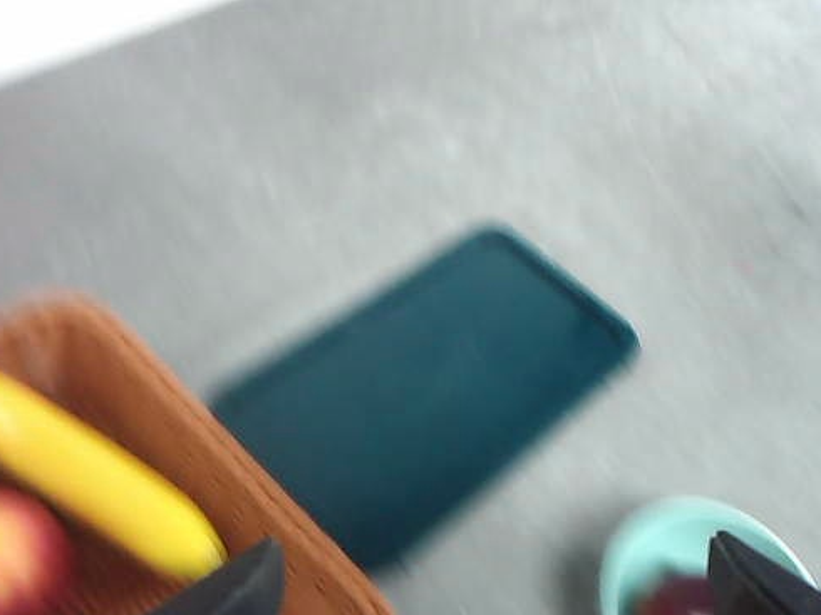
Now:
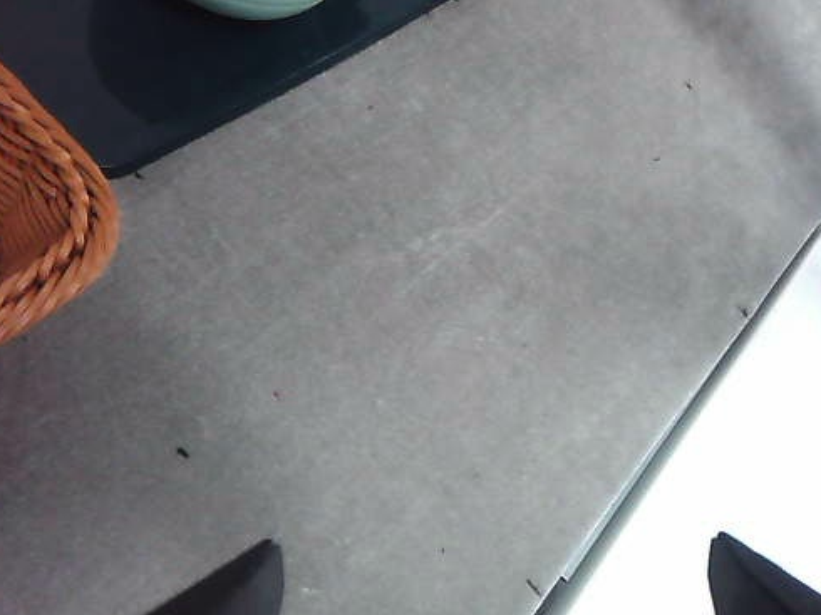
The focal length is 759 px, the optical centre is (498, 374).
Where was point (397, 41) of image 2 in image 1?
[590, 421]
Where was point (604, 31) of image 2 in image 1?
[764, 375]
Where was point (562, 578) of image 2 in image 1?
out of view
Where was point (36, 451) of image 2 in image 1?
out of view
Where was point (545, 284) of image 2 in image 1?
out of view
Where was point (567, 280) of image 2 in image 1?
hidden
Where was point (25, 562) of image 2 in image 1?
out of view
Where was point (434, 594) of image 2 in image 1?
out of view
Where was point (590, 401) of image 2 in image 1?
out of view
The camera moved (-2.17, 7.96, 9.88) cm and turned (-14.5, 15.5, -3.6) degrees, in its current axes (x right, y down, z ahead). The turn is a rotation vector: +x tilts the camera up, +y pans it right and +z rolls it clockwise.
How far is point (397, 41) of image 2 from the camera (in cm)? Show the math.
In image 1: (590, 421)
Lens distortion: small
With the camera's turn undone = (590, 421) rotated by (14.5, -15.5, 3.6) degrees = (385, 225)
Shift in y = 225 - 41 = 184 px
Pixels from centre = 225 - 374 = -149 px
Depth = (focal length * move down - pixels from centre * move ahead) / shift = (759 * 7.96 - (-149) * 9.88) / 184 = (6041.64 - (-1472.12)) / 184 = 7513.76 / 184 = 40.8 cm
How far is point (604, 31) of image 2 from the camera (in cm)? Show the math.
In image 1: (764, 375)
Lens distortion: small
With the camera's turn undone = (764, 375) rotated by (14.5, -15.5, 3.6) degrees = (558, 193)
Shift in y = 193 - 31 = 162 px
Pixels from centre = 193 - 374 = -181 px
Depth = (focal length * move down - pixels from centre * move ahead) / shift = (759 * 7.96 - (-181) * 9.88) / 162 = (6041.64 - (-1788.28)) / 162 = 7829.92 / 162 = 48.3 cm
